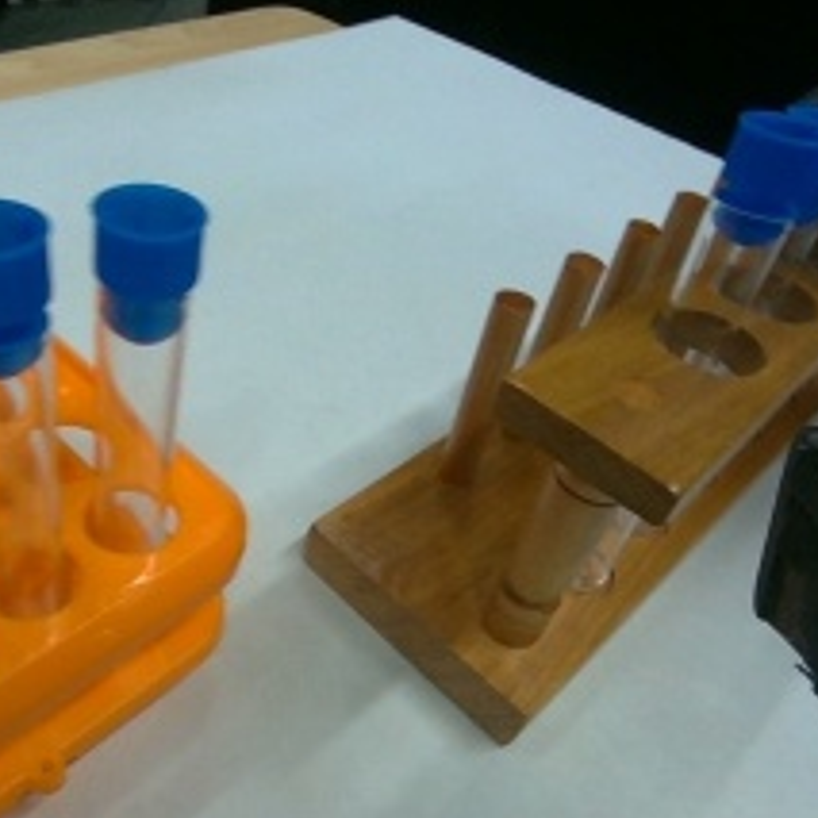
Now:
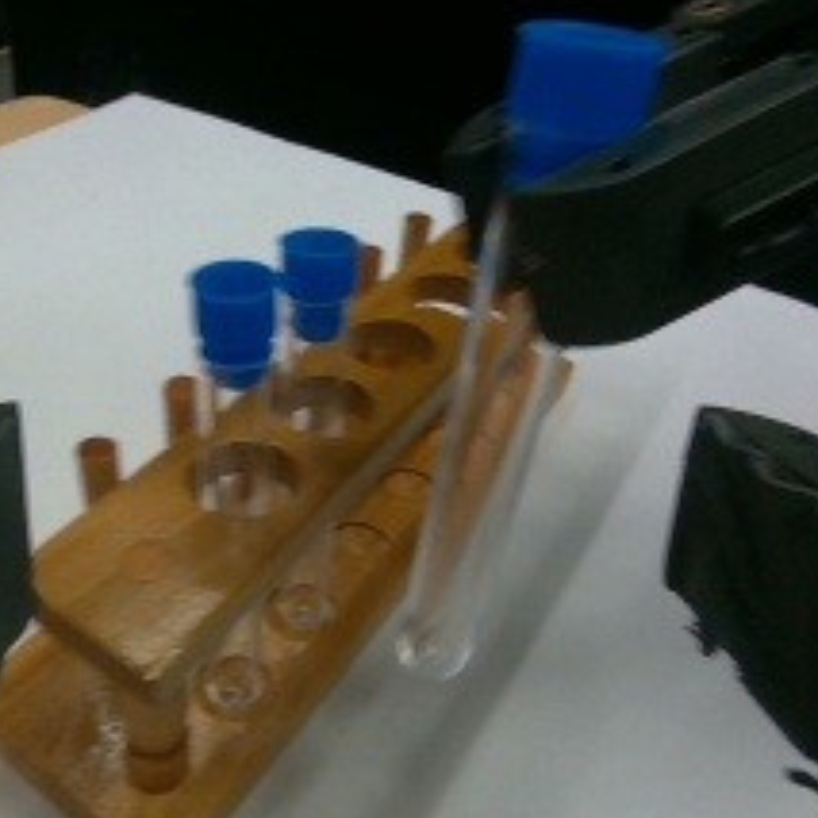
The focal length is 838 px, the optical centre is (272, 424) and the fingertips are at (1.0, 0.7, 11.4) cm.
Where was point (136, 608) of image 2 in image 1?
[636, 433]
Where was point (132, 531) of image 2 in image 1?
[616, 365]
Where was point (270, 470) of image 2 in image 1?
[717, 350]
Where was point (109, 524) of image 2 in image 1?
[591, 354]
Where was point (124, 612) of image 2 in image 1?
[626, 434]
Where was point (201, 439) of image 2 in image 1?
[667, 300]
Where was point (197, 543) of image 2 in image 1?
[681, 389]
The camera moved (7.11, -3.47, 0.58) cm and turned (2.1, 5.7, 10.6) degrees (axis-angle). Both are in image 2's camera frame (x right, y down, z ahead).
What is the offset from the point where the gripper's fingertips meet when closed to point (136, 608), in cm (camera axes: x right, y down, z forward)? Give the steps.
Match in image 1: (636, 433)
Lens distortion: small
Without the rotation = (636, 433) rotated by (-2.1, -5.7, -10.6) degrees = (539, 406)
Parallax in x = 539 - 136 = 403 px
Pixels from centre = 539 - 272 = 267 px
Depth = (focal length * move right - pixels from centre * move ahead) / parallax = (838 * 7.11 - 267 * 0.58) / 403 = (5958.18 - 154.86) / 403 = 5803.32 / 403 = 14.4 cm
Right of the camera = (x - centre x) * depth / focal length = (136 - 272) * 14.4 / 838 = -2.3 cm
Down from the camera = (y - centre y) * depth / focal length = (608 - 424) * 14.4 / 838 = 3.2 cm
From the fingertips = (right, down, depth) - fingertips = (-2.3, 3.2, 14.4) - (1.0, 0.7, 11.4) = (-3.3, 2.5, 3.0) cm
If I closed now, would that point be between the fingertips? no
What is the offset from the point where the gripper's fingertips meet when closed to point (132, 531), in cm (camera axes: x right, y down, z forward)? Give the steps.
Match in image 1: (616, 365)
Lens distortion: small
Without the rotation = (616, 365) rotated by (-2.1, -5.7, -10.6) degrees = (509, 345)
Parallax in x = 509 - 132 = 377 px
Pixels from centre = 509 - 272 = 237 px
Depth = (focal length * move right - pixels from centre * move ahead) / parallax = (838 * 7.11 - 237 * 0.58) / 377 = (5958.18 - 137.46) / 377 = 5820.72 / 377 = 15.4 cm
Right of the camera = (x - centre x) * depth / focal length = (132 - 272) * 15.4 / 838 = -2.6 cm
Down from the camera = (y - centre y) * depth / focal length = (531 - 424) * 15.4 / 838 = 2.0 cm
From the fingertips = (right, down, depth) - fingertips = (-2.6, 2.0, 15.4) - (1.0, 0.7, 11.4) = (-3.6, 1.3, 4.0) cm
If I closed now, would that point be between the fingertips? no
